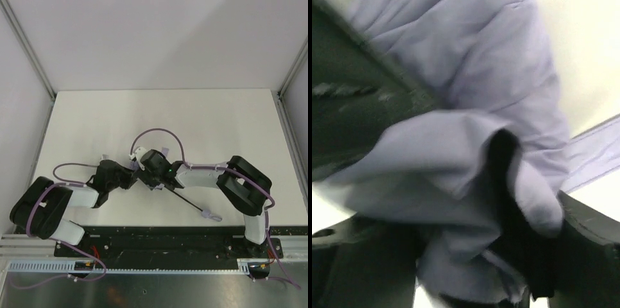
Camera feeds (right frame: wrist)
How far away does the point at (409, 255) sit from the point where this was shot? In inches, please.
4.6 inches

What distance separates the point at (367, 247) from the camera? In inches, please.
3.1 inches

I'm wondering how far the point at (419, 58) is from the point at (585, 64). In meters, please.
0.097 meters

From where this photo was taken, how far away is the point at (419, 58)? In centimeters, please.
12.9 centimeters

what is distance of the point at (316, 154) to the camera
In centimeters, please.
8.9 centimeters

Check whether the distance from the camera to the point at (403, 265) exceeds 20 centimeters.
No

